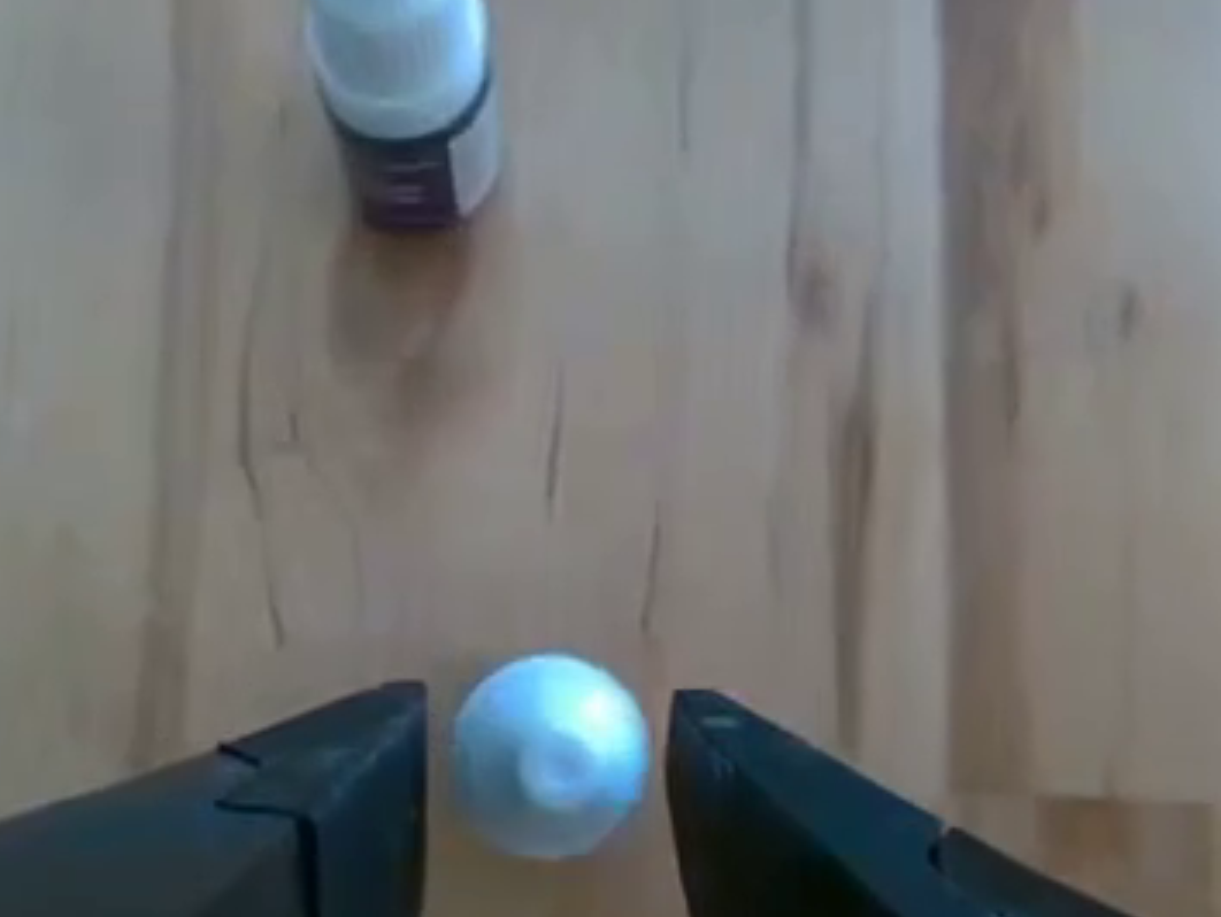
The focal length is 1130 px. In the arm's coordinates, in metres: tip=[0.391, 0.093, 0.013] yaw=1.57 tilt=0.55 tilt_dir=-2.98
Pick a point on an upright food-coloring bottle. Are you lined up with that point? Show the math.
Upright food-coloring bottle: pixel (546, 756)
Spot straight below the gripper: (567, 734)
Gap right in the picture ~ -0.002 m
Gap up in the picture ~ -0.002 m
Picture right, in the arm's axes = (cos(yaw), sin(yaw)) = (cos(1.57), sin(1.57)) = (0.001, 1.000)
Picture up, in the arm's axes = (-sin(yaw), cos(yaw)) = (-1.000, 0.001)
Move = gap right * picture right + gap up * picture up = -0.002 * (0.001, 1.000) + (-0.002) * (-1.000, 0.001) = (0.002, -0.002) m
New position = tip + move = (0.391, 0.093) + (0.002, -0.002) = (0.393, 0.091) m
Distance to move = sqrt(0.002**2 + (-0.002)**2) = 0.003 m
Lined up (within 0.02 m)? 0.003 < 0.02, so yes
